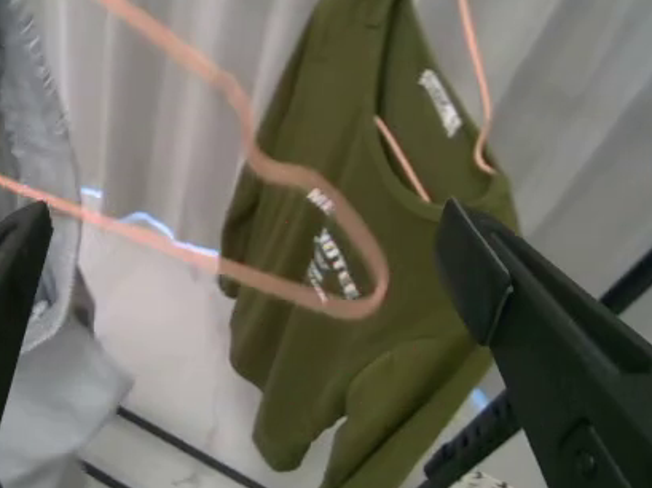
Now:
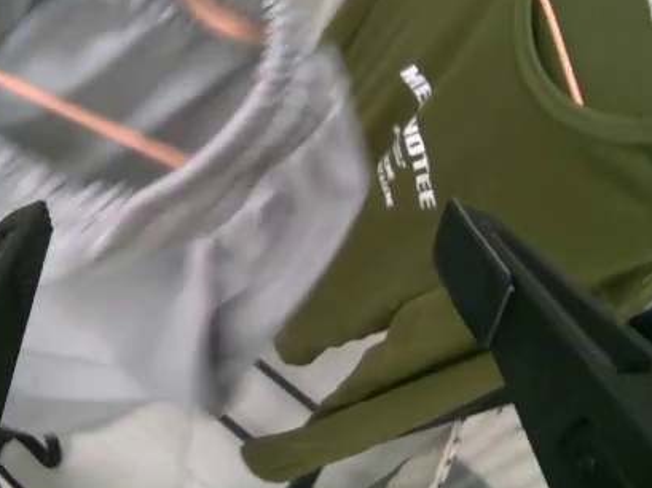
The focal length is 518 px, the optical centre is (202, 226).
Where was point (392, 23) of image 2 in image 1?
[292, 159]
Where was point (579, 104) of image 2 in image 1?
[428, 201]
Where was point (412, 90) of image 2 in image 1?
[319, 207]
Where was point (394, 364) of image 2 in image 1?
[357, 442]
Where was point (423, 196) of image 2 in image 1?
[347, 289]
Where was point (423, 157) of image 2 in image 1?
[339, 258]
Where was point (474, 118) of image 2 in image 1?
[364, 222]
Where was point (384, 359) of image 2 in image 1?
[349, 439]
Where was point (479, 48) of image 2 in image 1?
[354, 171]
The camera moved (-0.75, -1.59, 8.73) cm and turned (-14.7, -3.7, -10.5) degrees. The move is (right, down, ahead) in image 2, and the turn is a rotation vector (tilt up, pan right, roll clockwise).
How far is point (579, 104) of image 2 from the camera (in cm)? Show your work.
In image 1: (428, 201)
Lens distortion: too large to triangulate
Estimated depth ~ 30.4 cm
